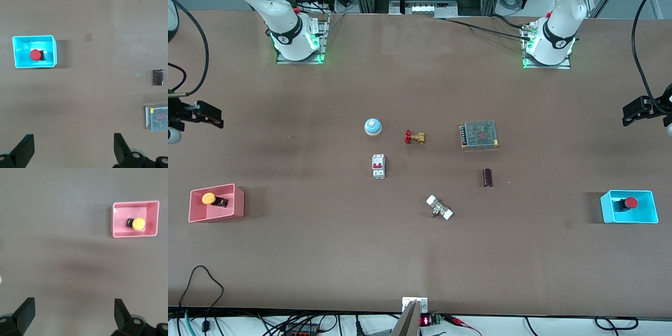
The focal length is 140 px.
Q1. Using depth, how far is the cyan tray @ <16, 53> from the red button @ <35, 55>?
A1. approx. 0.077m

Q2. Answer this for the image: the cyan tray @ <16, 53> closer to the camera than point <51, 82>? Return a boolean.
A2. true

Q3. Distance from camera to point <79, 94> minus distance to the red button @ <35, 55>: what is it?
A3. approx. 0.099m

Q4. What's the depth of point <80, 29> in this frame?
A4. approx. 0.525m

